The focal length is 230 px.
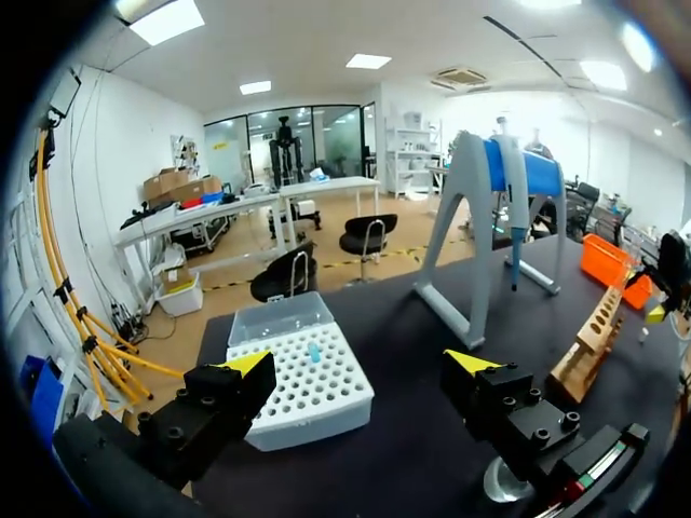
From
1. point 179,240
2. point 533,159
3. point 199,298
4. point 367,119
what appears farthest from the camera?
point 367,119

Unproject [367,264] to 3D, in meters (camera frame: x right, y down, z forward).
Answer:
(0.095, -0.051, 2.090)

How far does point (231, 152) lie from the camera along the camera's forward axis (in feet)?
14.553

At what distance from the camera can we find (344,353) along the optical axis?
22.1 cm

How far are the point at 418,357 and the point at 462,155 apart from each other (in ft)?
0.852

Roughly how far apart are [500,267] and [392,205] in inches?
142.44

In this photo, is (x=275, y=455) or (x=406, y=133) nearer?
(x=275, y=455)

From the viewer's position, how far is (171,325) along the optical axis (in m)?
1.357

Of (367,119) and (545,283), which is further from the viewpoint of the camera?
(367,119)

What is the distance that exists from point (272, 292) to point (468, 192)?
1026 mm

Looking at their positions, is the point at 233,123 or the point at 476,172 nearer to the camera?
the point at 476,172

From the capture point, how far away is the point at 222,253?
8.254 feet

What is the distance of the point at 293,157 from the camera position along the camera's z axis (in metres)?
2.738

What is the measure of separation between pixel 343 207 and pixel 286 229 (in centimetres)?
119.4

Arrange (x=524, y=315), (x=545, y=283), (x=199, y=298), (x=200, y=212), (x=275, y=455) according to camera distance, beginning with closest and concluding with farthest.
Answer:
(x=275, y=455) → (x=524, y=315) → (x=545, y=283) → (x=200, y=212) → (x=199, y=298)

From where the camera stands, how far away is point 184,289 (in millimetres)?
1401

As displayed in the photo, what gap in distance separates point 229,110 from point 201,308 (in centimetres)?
504.5

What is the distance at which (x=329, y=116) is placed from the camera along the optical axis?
4.718 meters

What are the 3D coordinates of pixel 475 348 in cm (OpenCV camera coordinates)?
(16.8, 11.0, 28.2)

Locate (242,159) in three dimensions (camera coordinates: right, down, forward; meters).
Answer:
(-2.796, -2.717, 4.606)

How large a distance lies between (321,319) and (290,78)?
472.6 cm

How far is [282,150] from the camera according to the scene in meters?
2.605

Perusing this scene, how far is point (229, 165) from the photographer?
14.960ft
